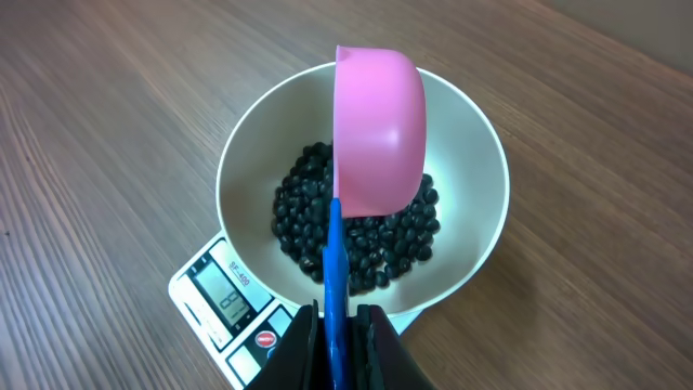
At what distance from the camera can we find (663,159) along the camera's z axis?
29.5 cm

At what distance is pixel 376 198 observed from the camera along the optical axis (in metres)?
0.137

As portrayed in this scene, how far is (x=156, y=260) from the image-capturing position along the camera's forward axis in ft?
0.985

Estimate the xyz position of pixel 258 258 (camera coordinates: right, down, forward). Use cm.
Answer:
(-5.0, 3.8, 21.0)

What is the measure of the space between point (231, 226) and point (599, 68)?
371mm

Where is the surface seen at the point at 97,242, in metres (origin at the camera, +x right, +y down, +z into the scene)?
(-0.220, 0.043, 0.312)

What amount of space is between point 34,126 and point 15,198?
8.7 cm

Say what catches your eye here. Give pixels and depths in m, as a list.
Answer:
- black beads (378, 244): 0.240 m
- pink scoop (377, 129): 0.125 m
- white bowl (470, 152): 0.226 m

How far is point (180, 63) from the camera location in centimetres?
39.4

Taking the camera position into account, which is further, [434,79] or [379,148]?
[434,79]

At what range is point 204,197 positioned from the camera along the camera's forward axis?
32.1cm

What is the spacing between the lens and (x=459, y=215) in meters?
0.238

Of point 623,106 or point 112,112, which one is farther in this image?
point 112,112

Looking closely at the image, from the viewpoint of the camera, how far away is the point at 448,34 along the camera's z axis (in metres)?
0.376

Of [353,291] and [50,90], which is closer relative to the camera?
[353,291]

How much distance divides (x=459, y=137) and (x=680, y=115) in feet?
0.792

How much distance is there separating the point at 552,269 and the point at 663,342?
0.263ft

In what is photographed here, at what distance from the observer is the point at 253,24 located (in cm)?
41.0
